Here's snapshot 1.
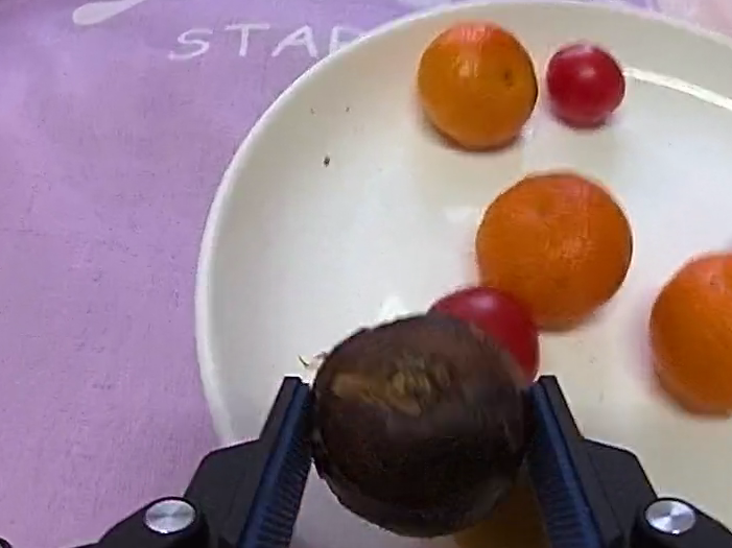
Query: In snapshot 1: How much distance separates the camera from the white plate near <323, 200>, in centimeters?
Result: Approx. 20.5 cm
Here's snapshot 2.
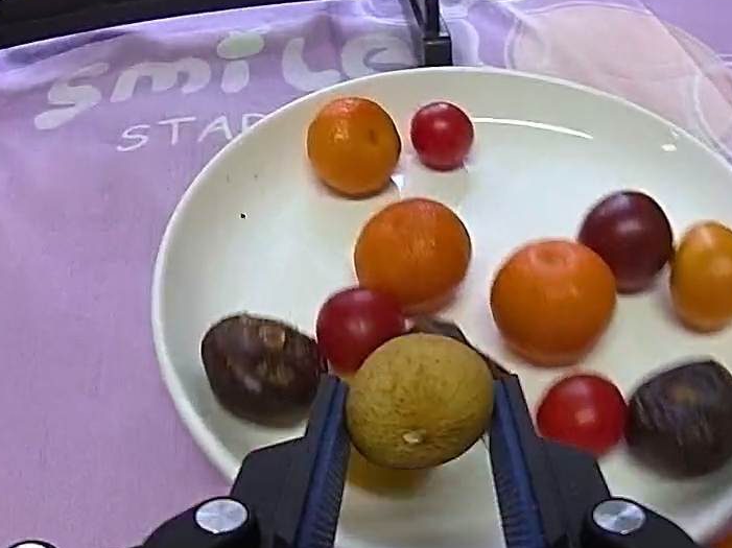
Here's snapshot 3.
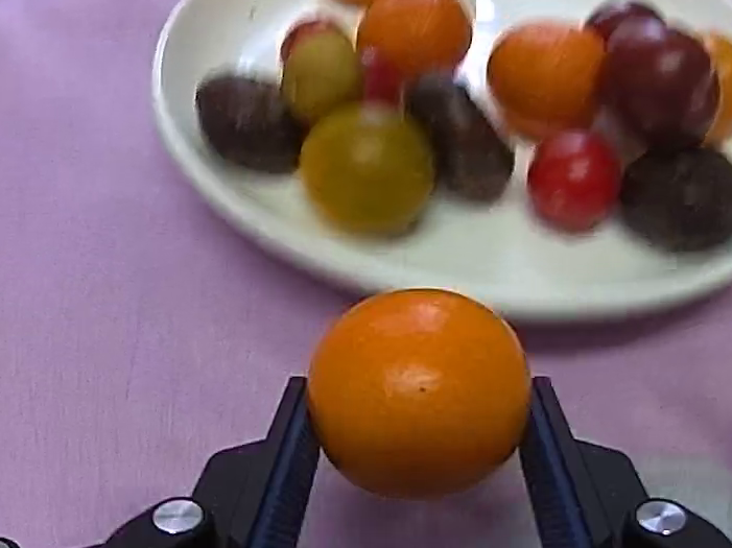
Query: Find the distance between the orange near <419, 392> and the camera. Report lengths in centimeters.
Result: Approx. 9.8 cm
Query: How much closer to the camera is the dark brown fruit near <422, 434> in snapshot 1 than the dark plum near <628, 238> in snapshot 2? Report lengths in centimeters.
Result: 13.8 cm
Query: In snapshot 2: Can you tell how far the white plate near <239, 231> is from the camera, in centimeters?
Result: Approx. 26.9 cm
